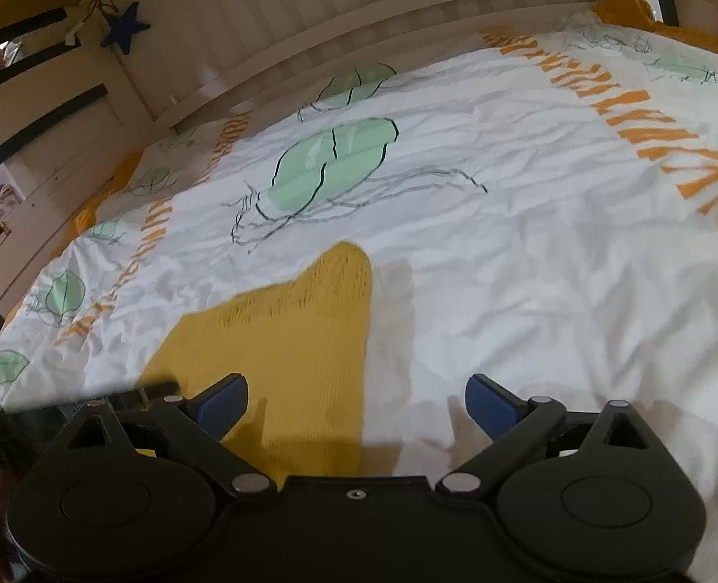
How far from point 295,73 is point 226,285? Answer in inches. 39.5 in.
Any bed cover in view? Reply YES or NO. YES.
What's the depth of point 290,14 in this frame? Answer in inches. 35.7 in.
